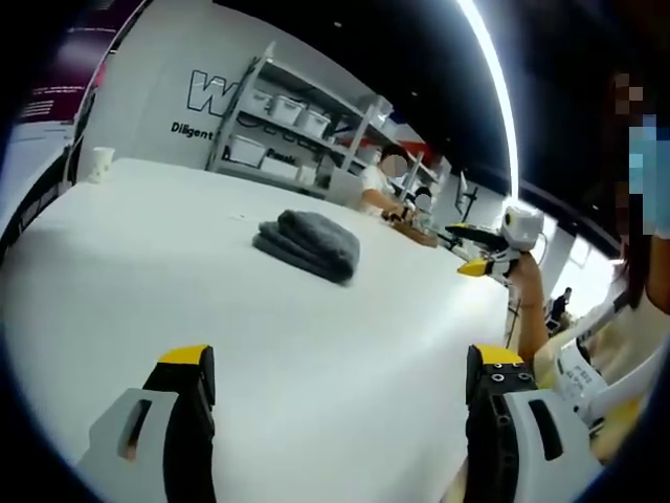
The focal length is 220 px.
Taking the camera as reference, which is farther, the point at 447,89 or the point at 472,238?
the point at 447,89

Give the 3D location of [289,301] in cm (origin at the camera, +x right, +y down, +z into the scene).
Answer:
(-6.5, 6.5, 28.1)

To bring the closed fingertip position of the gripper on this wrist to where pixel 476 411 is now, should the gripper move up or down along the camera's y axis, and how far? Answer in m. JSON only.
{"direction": "down", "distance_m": 0.018}

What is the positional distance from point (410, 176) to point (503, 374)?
413.1 cm

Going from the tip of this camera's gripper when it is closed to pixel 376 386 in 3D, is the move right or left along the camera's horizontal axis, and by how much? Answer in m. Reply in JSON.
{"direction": "right", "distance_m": 0.041}

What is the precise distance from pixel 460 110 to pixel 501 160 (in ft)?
5.565

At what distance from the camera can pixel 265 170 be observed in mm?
2255

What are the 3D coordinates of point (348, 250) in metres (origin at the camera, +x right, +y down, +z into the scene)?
(0.016, -0.002, 0.411)

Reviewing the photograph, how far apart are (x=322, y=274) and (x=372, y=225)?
89.1cm

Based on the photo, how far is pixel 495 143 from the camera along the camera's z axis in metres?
3.082

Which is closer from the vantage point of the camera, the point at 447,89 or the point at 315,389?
the point at 315,389

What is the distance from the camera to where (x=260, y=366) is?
167mm

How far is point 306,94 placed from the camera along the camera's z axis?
7.543 ft

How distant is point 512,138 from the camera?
6.851 feet

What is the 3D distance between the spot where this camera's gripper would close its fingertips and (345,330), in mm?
155

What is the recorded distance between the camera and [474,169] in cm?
468.9

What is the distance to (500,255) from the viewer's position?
316 millimetres

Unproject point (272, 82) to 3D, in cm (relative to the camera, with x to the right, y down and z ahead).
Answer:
(-80.3, -204.8, 201.8)

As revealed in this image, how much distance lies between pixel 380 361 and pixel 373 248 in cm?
52.7

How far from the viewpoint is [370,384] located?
19.6cm

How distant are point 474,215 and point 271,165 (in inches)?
203.53

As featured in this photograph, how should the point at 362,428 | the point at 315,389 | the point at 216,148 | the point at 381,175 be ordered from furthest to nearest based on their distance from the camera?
the point at 216,148, the point at 381,175, the point at 315,389, the point at 362,428

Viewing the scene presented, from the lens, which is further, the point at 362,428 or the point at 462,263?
the point at 462,263

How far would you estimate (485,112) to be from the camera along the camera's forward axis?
243.8cm

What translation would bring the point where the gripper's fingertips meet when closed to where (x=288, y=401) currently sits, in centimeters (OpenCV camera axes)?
(-3.8, 7.0, 2.1)

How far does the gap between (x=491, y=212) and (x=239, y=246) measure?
6156 millimetres

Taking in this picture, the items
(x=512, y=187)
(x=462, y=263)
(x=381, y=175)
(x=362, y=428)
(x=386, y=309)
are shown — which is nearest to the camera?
(x=362, y=428)
